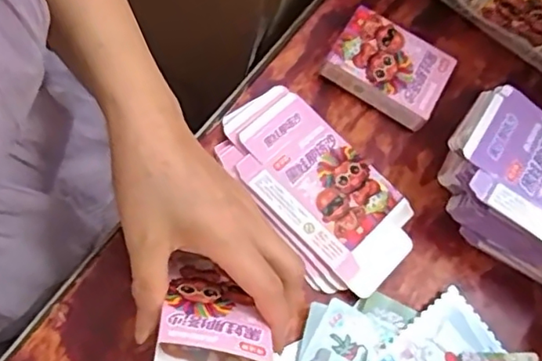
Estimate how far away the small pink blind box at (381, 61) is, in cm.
47.0
